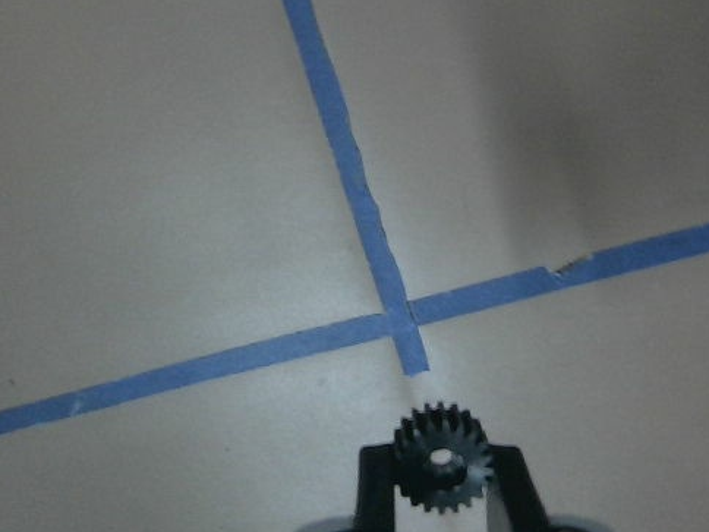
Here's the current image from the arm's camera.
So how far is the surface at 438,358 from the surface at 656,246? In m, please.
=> Around 0.09 m.
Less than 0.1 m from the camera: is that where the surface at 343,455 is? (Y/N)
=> N
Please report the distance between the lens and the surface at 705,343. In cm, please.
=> The surface at 705,343 sits about 23 cm away.
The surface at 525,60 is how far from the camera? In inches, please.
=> Roughly 9 in.
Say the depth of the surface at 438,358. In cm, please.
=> 25 cm or so.
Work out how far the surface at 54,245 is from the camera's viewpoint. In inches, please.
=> The camera is 11 in from the surface at 54,245.
